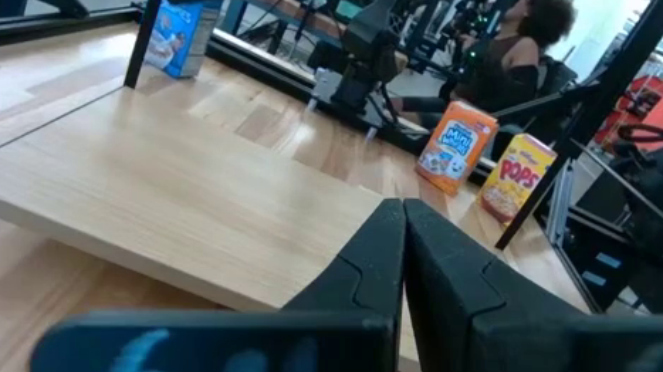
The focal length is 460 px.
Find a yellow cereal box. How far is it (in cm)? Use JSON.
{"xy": [527, 158], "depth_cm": 66.9}
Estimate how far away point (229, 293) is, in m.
0.262
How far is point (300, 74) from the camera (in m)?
0.805
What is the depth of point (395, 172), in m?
0.665
